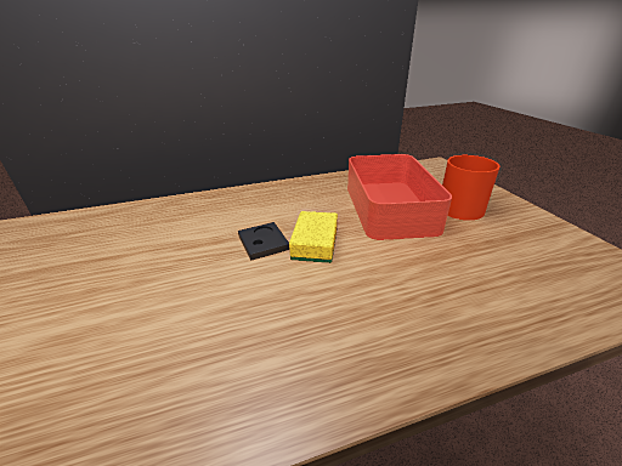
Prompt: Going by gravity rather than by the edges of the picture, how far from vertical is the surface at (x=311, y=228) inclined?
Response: About 90 degrees

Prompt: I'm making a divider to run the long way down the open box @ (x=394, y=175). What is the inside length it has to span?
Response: About 219 millimeters

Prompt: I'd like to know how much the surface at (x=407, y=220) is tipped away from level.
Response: About 90 degrees

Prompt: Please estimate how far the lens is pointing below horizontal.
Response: About 33 degrees

